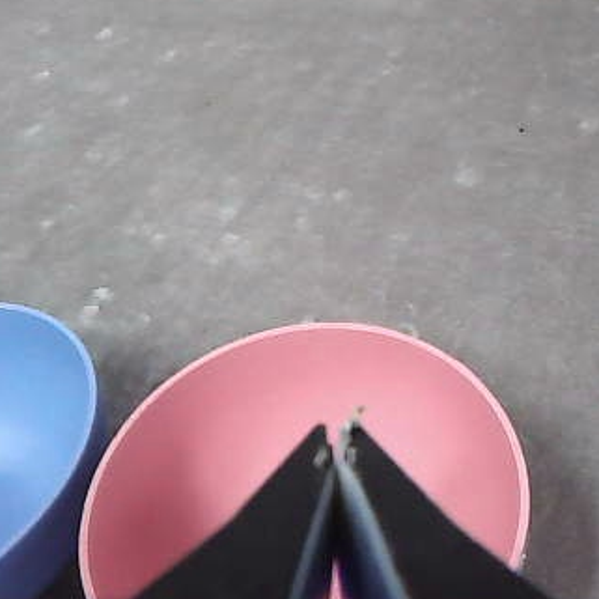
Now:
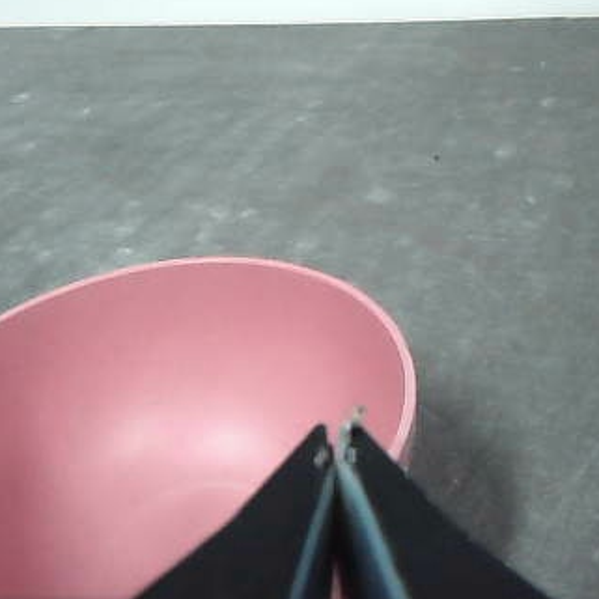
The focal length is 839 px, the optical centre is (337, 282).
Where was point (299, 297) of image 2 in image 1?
[417, 365]
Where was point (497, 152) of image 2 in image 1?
[582, 123]
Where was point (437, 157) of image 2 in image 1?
[522, 129]
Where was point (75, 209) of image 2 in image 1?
[178, 184]
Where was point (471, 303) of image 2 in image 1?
[558, 314]
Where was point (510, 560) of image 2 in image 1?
[594, 589]
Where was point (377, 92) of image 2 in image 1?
[460, 37]
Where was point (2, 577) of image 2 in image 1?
out of view
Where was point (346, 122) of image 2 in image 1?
[429, 77]
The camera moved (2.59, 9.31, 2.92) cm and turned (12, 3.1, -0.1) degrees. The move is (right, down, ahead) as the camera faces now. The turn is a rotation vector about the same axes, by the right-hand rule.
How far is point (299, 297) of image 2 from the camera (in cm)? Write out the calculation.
In image 1: (417, 365)
Lens distortion: small
Corrected for the turn = (417, 365) rotated by (-12, -3.1, 0.1) degrees = (373, 548)
Disparity in y = 548 − 297 = 251 px
Pixels from centre = 548 − 282 = 266 px
Depth = (focal length × move down − pixels from centre × move ahead) / disparity = (839 × 9.31 − 266 × 2.92) / 251 = (7811.09 − 776.72) / 251 = 7034.37 / 251 = 28.0 cm
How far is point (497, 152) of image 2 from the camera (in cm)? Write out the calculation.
In image 1: (582, 123)
Lens distortion: small
Corrected for the turn = (582, 123) rotated by (-12, -3.1, 0.1) degrees = (530, 302)
Disparity in y = 302 − 152 = 150 px
Pixels from centre = 302 − 282 = 20 px
Depth = (focal length × move down − pixels from centre × move ahead) / disparity = (839 × 9.31 − 20 × 2.92) / 150 = (7811.09 − 58.4) / 150 = 7752.69 / 150 = 51.7 cm
